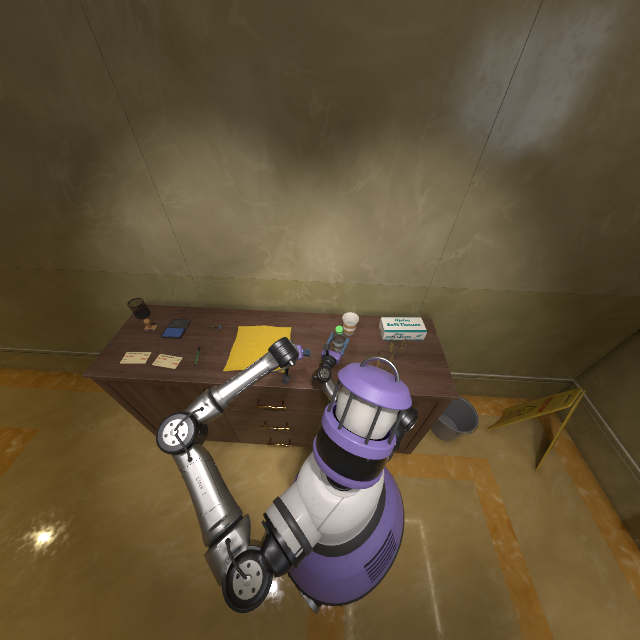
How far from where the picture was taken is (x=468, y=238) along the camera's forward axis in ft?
4.002

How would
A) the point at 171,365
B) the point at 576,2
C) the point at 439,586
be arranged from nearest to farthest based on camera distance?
the point at 576,2 < the point at 171,365 < the point at 439,586

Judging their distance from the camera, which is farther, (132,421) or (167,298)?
(132,421)

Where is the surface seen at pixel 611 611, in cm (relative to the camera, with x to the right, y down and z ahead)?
(149.6, 149.6, 133.2)

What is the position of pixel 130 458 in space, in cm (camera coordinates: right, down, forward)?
(-131.4, 96.0, 180.0)

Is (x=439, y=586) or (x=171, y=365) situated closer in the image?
(x=171, y=365)

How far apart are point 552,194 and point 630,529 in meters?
2.037

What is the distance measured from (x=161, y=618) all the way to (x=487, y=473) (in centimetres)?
203.7

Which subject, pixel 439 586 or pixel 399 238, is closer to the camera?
pixel 399 238

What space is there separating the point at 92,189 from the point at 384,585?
7.957ft

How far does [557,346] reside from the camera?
67.38 inches

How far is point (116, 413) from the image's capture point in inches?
79.65

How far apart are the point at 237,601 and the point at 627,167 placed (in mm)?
1795

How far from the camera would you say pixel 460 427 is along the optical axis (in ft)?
6.377

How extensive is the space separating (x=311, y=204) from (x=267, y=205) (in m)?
0.198

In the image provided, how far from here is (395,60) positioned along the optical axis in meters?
0.819

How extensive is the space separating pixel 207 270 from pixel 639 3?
176.9 centimetres

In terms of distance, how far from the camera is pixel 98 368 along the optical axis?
4.202 feet

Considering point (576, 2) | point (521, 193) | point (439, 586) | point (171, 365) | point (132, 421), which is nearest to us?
point (576, 2)

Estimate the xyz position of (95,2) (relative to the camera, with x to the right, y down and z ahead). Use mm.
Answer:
(-664, -939, 768)

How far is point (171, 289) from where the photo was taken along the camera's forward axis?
5.074ft

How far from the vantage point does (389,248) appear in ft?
4.195

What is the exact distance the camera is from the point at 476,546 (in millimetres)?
1502
